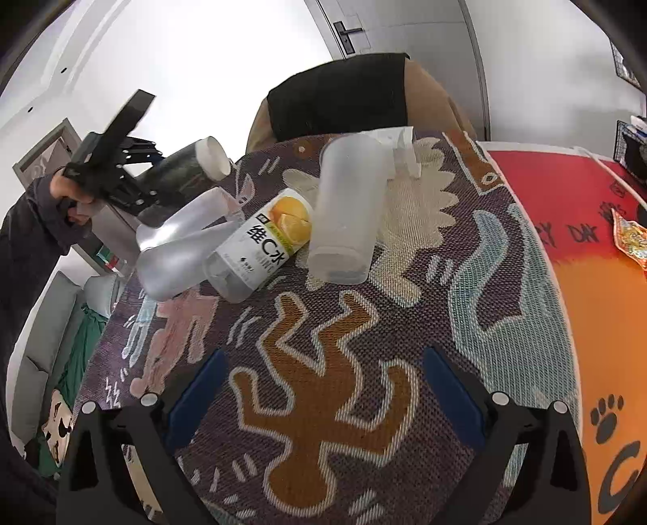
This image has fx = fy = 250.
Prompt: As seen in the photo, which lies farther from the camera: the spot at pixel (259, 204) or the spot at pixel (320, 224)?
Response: The spot at pixel (259, 204)

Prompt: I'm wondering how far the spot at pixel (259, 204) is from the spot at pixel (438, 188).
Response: Approximately 28.6 cm

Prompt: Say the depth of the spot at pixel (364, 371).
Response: Approximately 17.4 cm

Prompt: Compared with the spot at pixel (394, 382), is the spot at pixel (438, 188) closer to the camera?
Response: Nope

